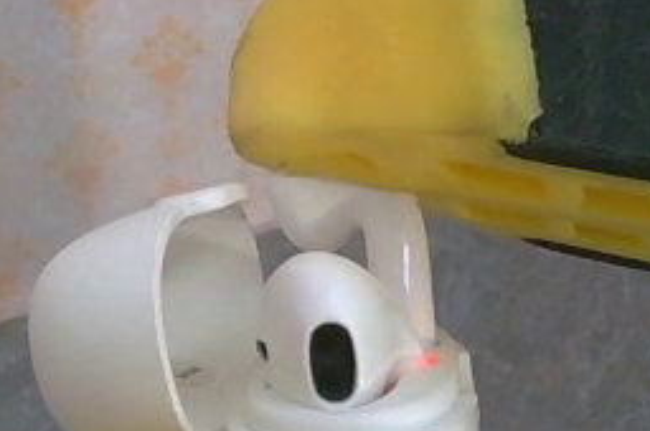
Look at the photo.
> Please state where the earbud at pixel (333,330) is relative to the camera as three numbers (x, y, z) in m, using axes x right, y down, z forward.
(-0.001, 0.009, 0.077)
> Please provide the camera-relative position of the lid as an (x, y, z) triple in m, using the convention x right, y down, z forward.
(-0.015, 0.006, 0.075)
